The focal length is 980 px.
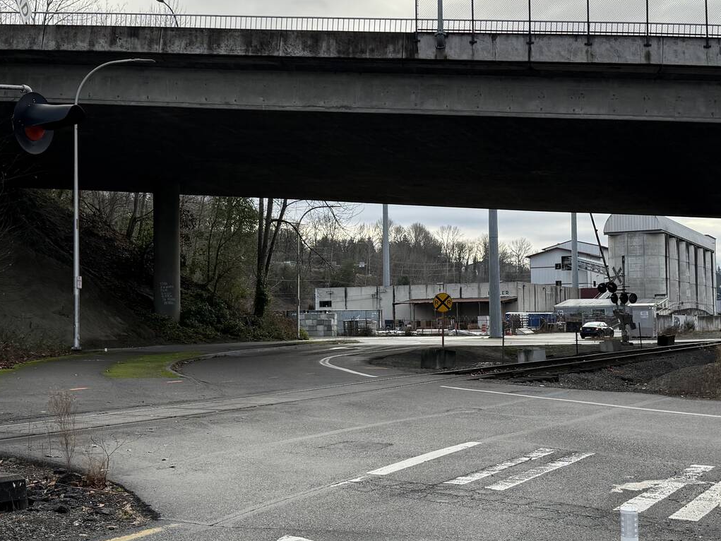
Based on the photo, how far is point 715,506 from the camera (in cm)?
873

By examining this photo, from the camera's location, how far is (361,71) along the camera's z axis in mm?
29754

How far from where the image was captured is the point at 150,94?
3059cm

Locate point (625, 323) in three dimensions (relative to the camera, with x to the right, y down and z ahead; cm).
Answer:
(1360, 270, 5049)

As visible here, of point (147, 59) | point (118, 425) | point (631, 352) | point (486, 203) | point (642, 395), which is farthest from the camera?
point (486, 203)

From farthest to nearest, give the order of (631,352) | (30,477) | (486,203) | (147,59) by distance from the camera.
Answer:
(486,203) > (631,352) > (147,59) > (30,477)

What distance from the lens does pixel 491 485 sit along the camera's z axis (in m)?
9.87

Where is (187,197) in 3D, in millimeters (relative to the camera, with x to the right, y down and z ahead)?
(-10489, -4431, 59787)

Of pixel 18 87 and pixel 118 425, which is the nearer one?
pixel 18 87

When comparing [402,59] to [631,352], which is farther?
[631,352]

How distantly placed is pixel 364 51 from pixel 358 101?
1.59 metres

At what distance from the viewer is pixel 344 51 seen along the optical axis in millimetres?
28993

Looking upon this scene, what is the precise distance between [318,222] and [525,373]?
41.0m

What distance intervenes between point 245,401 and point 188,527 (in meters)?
11.1

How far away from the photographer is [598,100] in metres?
29.8

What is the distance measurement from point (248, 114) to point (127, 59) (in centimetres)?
401

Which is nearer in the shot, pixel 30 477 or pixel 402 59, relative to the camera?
pixel 30 477

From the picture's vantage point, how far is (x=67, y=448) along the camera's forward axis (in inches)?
422

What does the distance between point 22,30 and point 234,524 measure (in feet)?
84.9

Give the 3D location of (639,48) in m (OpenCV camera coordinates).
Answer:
(8.21, -6.54, 28.99)

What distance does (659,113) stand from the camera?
97.6 ft

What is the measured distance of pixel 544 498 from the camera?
9.19 meters

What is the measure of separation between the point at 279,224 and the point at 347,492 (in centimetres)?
5089
